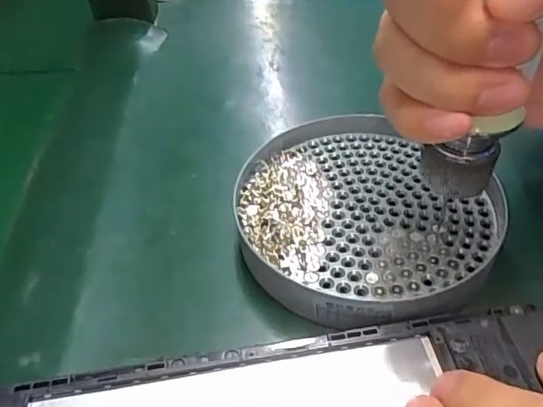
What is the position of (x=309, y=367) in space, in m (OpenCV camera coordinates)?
(0.013, 0.055, 0.172)

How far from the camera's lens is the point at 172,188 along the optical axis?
0.258 m

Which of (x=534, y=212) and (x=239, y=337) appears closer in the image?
(x=239, y=337)

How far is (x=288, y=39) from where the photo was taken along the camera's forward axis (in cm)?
36.8

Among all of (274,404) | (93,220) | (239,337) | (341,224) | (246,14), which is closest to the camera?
(274,404)

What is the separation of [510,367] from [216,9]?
1.105 feet

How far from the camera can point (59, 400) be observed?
164 millimetres

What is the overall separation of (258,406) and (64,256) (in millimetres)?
114

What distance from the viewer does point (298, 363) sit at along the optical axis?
0.172 meters

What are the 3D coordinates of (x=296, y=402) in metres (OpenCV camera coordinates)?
(0.008, 0.064, 0.165)

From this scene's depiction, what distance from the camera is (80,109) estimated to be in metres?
0.315

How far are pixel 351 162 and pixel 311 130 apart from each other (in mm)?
27

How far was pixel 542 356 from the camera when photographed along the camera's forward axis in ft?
0.515

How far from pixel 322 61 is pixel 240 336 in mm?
214

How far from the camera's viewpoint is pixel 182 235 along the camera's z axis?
0.236 m

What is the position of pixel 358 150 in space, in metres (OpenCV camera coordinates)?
(0.044, -0.027, 0.254)

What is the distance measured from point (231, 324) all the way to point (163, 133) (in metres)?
0.130

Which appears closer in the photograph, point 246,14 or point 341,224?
point 341,224

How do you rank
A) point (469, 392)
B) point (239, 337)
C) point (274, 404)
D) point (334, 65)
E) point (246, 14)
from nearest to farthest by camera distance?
point (469, 392) < point (274, 404) < point (239, 337) < point (334, 65) < point (246, 14)

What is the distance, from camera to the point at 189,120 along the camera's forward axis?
0.298 metres

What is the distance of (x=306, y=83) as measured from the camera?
1.063 ft

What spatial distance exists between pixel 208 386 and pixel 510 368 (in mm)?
97

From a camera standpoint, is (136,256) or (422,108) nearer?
(422,108)
